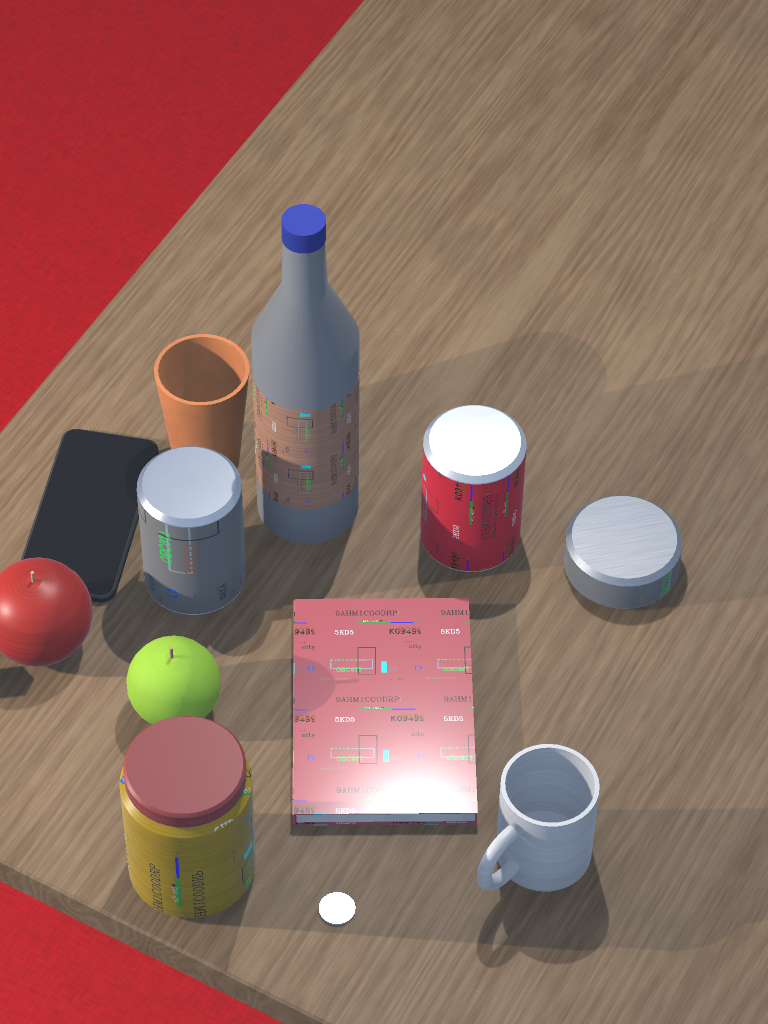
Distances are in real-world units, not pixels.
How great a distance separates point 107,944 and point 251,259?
71.6 centimetres

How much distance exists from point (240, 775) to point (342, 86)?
31.37 inches

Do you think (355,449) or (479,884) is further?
(355,449)

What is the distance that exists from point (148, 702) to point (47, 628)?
91mm

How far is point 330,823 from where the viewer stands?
2.014 meters

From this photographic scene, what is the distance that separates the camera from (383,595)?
7.022ft

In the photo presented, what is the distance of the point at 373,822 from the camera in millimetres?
2015

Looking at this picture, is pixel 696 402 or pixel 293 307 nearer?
pixel 293 307

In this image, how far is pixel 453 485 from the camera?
6.816ft

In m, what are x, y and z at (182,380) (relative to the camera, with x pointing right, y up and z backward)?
(-0.150, 0.098, -2.181)

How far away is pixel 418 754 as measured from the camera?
2.035m

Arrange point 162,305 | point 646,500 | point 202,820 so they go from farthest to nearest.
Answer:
point 162,305
point 646,500
point 202,820

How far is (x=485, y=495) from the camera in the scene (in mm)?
2082

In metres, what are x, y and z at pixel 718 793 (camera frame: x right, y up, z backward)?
(0.232, -0.196, -2.034)

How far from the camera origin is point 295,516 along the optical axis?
2.147 m

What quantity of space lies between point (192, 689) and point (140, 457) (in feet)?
0.832

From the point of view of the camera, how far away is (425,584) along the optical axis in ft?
7.045
